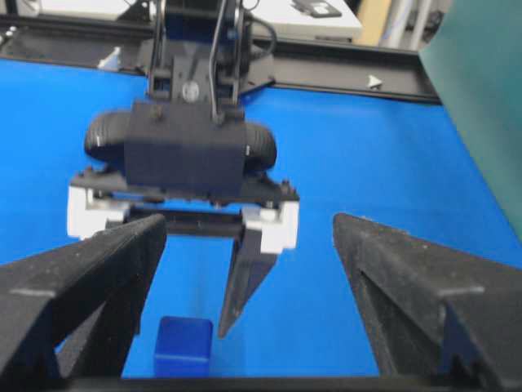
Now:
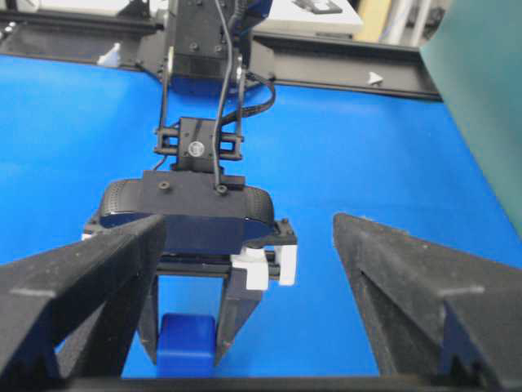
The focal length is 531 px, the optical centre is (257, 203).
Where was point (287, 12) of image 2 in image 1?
[286, 16]
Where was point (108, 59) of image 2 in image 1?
[109, 63]
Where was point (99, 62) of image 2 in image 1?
[100, 66]
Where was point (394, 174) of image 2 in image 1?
[394, 177]
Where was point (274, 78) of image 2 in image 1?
[274, 82]
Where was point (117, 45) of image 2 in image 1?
[118, 49]
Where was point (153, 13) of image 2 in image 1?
[152, 16]
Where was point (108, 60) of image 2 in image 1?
[108, 63]
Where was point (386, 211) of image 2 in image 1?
[386, 213]
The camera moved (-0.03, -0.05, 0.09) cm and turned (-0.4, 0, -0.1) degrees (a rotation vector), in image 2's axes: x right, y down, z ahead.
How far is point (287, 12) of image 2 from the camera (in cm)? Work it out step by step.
Match in image 1: (286, 16)
Lens distortion: small
Corrected for the turn = (286, 16) rotated by (0.4, 0, 0.1) degrees = (286, 12)
Shift in x = 286 − 287 = -1 px, too small to triangulate
Depth ≈ 110.2 cm
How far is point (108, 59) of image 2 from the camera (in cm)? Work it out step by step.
Match in image 1: (109, 63)
Lens distortion: small
Corrected for the turn = (109, 63) rotated by (0.4, 0, 0.1) degrees = (109, 59)
Shift in x = 109 − 108 = 1 px, too small to triangulate
Depth ≈ 74.6 cm
